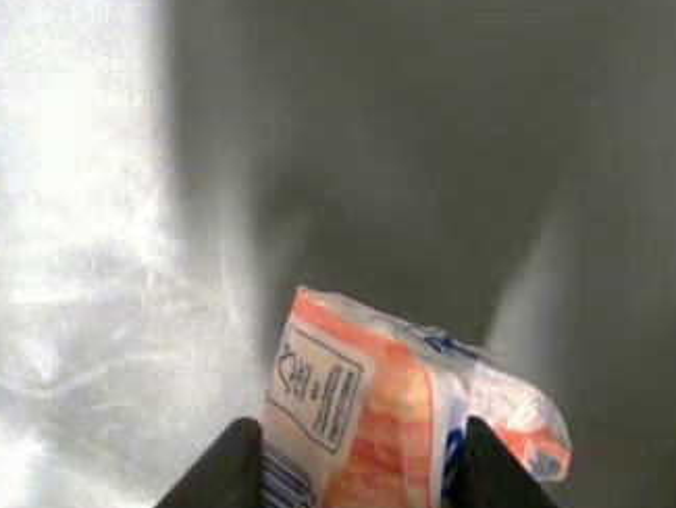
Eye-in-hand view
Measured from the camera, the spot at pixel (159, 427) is 14.4 cm away.
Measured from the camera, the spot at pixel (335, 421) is 8.4 cm away.
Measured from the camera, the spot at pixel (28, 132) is 11.8 cm away.
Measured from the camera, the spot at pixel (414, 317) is 14.3 cm away.
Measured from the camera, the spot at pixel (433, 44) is 12.5 cm away.
